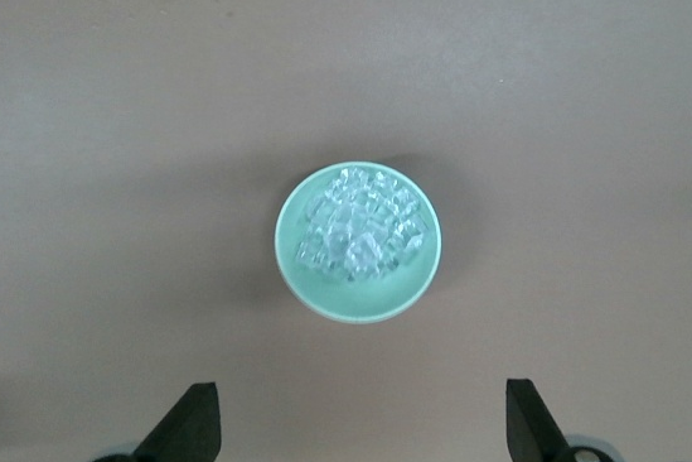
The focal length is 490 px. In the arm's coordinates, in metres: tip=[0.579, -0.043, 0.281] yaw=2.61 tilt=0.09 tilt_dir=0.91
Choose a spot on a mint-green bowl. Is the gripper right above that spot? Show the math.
Mint-green bowl: pixel (371, 301)
Spot straight below the gripper: (382, 221)
Error right in the image ≈ -0.010 m
Error up in the image ≈ -0.068 m
Image right, in the arm's axes = (cos(yaw), sin(yaw)) = (cos(2.61), sin(2.61)) = (-0.862, 0.507)
Image up, in the arm's axes = (-sin(yaw), cos(yaw)) = (-0.507, -0.862)
Move = error right * image right + error up * image up = -0.010 * (-0.862, 0.507) + (-0.068) * (-0.507, -0.862) = (0.043, 0.054) m
Target = tip + move = (0.579, -0.043) + (0.043, 0.054) = (0.622, 0.011) m
Distance to move = sqrt(0.043^2 + 0.054^2) = 0.069 m
Lined up (within 0.02 m)? 0.069 >= 0.02, so no
